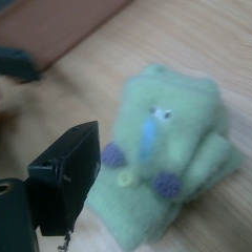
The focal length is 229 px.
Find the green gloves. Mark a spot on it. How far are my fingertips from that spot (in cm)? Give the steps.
Where the fingertips would meet: pixel (178, 139), depth ≈ 11.2 cm
Green gloves: pixel (164, 146), depth ≈ 13.6 cm
Ahead = object depth - fingertip depth = 13.6 - 11.2 = 2.4 cm
Right of the fingertips ≈ -0.6 cm
Down from the fingertips ≈ 0.6 cm
Total distance = sqrt(ahead^2 + right^2 + down^2) = sqrt(2.4^2 + (-0.6)^2 + 0.6^2) = 2.5 cm
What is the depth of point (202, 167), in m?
0.14
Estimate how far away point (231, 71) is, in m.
0.20
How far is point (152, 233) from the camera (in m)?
0.14
